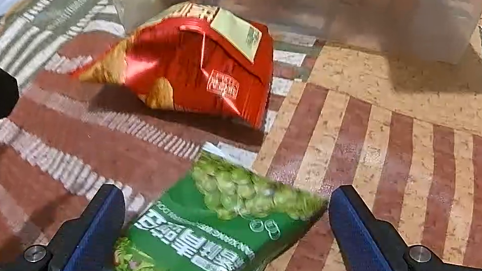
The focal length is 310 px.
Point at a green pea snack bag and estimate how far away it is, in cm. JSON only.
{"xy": [190, 261], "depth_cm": 8.9}
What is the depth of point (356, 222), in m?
0.088
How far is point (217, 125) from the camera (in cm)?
15.3
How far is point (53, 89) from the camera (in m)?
0.202
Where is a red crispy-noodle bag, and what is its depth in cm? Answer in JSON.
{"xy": [196, 57], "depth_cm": 14.2}
